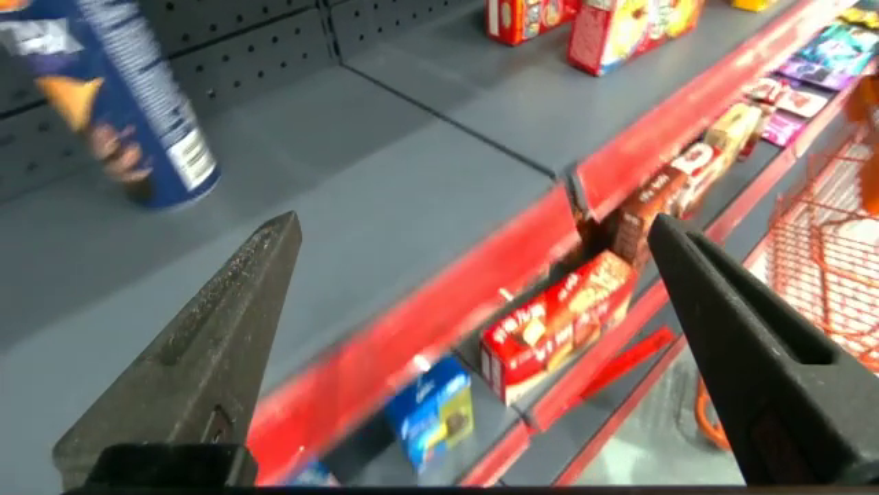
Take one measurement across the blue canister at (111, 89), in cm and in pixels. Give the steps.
Actual size ≈ 7.6 cm
Edge pixels: (70, 129), (159, 45)
Size in the image = √((159 - 70)² + (129 - 45)²) = 122 px
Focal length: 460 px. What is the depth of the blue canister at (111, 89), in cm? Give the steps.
Distance = focal length × actual size / size in the image = 460 × 7.6 / 122 = 28.7 cm
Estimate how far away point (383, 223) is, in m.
0.30
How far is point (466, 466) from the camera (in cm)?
58.0
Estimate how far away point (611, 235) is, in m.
0.69
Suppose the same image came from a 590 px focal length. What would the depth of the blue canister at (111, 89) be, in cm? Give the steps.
Distance = focal length × actual size / size in the image = 590 × 7.6 / 122 = 36.8 cm
